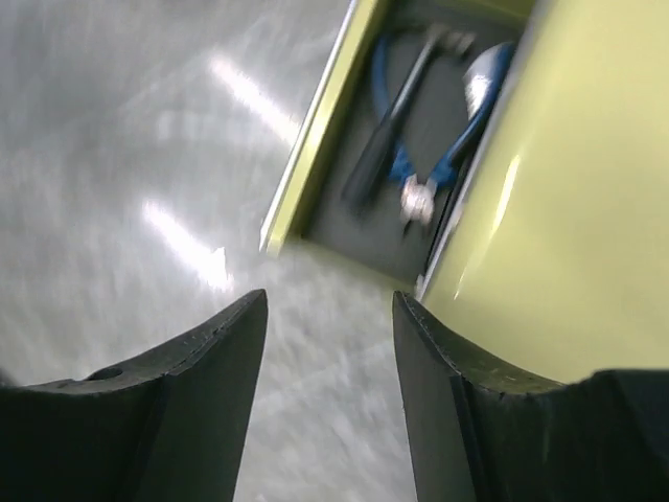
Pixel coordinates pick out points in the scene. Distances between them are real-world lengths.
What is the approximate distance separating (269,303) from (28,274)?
0.217 metres

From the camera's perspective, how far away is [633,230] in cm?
16.0

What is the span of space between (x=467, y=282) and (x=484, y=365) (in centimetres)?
9.2

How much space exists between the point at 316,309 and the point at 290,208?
0.358 ft

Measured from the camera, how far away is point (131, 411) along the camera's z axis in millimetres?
57

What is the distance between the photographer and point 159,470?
6.8 cm

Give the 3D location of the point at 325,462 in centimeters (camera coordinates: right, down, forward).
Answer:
(-1.5, 19.0, 36.3)

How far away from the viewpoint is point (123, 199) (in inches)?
14.06

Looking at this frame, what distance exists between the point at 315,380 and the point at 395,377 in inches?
2.78

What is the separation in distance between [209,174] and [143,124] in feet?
0.236

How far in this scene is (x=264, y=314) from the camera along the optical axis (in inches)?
5.89

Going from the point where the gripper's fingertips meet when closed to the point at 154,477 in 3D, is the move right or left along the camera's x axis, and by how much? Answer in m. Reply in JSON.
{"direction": "left", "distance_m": 0.026}

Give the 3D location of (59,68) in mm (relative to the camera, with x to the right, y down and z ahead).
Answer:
(-247, -157, 353)

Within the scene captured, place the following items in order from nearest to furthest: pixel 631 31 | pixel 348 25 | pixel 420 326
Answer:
pixel 420 326, pixel 631 31, pixel 348 25

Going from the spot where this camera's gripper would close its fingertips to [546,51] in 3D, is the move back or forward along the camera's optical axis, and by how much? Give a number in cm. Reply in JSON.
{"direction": "forward", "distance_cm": 1.9}

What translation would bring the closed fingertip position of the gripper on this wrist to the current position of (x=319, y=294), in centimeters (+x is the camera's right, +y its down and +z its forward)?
(-1.5, 2.1, 20.8)

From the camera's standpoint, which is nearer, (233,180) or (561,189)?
(561,189)

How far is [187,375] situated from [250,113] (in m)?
0.313

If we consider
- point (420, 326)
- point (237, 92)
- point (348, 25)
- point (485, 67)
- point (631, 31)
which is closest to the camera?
point (420, 326)

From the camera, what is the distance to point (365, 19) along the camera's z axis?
0.278 meters

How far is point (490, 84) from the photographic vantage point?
31.2 cm

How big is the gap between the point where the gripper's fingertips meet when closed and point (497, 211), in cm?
7.9

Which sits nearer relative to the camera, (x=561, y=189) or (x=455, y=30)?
(x=561, y=189)

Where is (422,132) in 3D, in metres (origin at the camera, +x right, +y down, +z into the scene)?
(0.065, -0.094, 0.333)

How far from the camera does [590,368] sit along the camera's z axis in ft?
0.531

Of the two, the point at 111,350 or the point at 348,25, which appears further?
the point at 111,350

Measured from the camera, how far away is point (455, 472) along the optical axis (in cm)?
6.9
